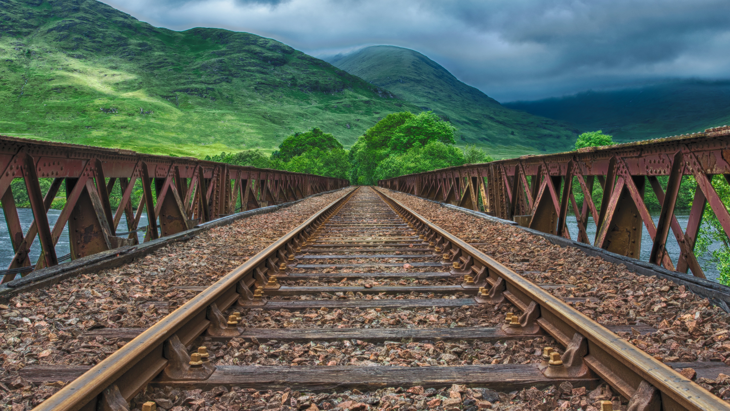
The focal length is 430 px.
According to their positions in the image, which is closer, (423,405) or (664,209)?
(423,405)

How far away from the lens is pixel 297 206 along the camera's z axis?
1783 cm

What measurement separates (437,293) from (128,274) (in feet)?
11.8

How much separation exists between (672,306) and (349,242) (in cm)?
501

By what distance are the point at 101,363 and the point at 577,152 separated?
23.7 ft

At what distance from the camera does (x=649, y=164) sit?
5.37 metres

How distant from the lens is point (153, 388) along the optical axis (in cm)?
238

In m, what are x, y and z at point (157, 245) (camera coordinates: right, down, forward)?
(-3.20, 0.62, 6.63)

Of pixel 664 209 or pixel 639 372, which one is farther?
pixel 664 209

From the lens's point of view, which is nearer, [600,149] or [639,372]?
[639,372]

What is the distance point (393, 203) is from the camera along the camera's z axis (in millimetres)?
18531

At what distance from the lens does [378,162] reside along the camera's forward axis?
72.2 metres

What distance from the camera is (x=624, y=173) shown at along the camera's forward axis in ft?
19.2

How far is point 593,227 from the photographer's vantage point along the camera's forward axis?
108 ft

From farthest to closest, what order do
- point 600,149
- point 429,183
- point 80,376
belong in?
1. point 429,183
2. point 600,149
3. point 80,376

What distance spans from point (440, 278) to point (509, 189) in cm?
686

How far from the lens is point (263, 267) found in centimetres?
506

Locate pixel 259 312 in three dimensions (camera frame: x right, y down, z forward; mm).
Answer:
(-913, 922, 3723)

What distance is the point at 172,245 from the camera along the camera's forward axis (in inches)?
277

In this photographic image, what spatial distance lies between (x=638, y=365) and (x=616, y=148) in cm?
475

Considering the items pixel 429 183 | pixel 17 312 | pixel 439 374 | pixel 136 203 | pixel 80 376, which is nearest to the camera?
pixel 80 376

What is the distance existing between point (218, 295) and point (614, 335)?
2.84m

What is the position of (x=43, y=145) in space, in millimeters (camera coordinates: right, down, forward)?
(-3895, -729, 5230)
